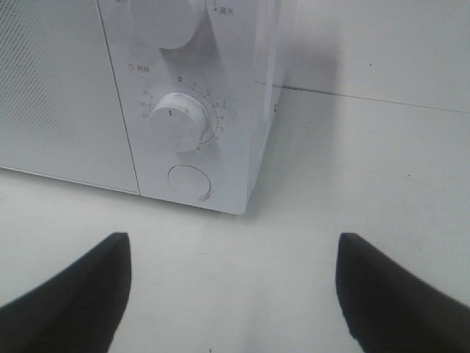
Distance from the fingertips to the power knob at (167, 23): 13 centimeters.
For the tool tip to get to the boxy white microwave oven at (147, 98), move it 6 centimeters left, 2 centimeters up and 15 centimeters forward.
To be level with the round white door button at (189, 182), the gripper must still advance 17 centimeters.
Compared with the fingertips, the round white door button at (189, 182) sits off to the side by 3 centimeters left.
